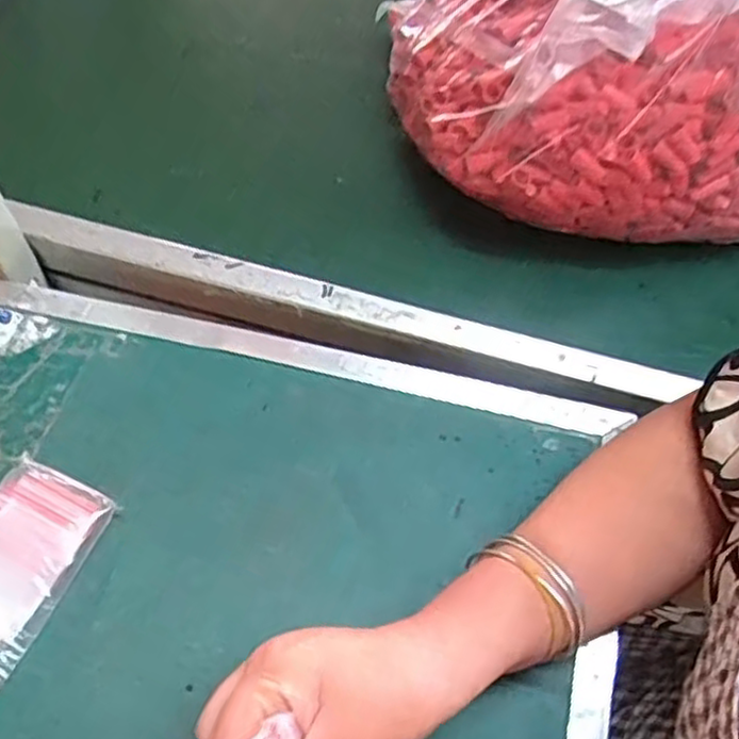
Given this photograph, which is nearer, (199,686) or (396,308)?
(199,686)

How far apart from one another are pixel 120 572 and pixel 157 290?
8.19 inches

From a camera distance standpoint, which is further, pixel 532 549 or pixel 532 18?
pixel 532 18

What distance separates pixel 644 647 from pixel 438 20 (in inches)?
17.52

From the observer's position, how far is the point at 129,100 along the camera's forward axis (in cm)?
69.4

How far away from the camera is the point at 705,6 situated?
0.403m

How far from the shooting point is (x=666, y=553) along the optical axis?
1.184ft

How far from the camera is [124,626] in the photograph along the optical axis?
1.284ft

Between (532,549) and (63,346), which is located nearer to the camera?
(532,549)

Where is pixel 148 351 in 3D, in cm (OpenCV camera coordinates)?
(-14.1, -1.0, 48.3)

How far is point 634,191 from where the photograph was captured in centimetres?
47.1

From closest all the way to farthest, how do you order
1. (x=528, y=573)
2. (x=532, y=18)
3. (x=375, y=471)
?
(x=528, y=573)
(x=375, y=471)
(x=532, y=18)

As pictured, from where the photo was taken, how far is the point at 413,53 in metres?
0.543

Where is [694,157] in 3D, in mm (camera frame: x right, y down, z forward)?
(187, -120, 458)

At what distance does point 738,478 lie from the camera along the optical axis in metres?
0.350

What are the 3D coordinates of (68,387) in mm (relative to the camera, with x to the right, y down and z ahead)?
(-189, 12, 471)

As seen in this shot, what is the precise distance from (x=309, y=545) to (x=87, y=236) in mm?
260

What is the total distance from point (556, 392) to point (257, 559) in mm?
211

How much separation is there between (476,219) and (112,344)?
0.866ft

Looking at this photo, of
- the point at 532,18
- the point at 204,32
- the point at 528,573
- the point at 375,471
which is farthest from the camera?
the point at 204,32

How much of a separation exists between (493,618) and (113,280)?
1.195 feet

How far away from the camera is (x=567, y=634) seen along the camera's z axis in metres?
0.351

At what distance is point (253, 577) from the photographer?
0.412 metres
